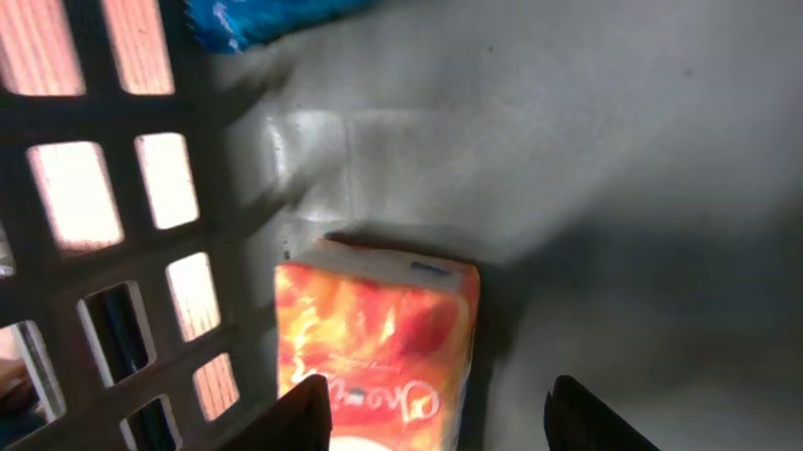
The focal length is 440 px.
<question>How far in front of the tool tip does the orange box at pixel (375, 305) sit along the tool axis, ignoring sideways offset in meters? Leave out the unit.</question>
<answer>0.023</answer>
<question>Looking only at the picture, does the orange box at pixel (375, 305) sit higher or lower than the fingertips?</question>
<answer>higher</answer>
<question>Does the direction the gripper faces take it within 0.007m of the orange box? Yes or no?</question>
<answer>no</answer>
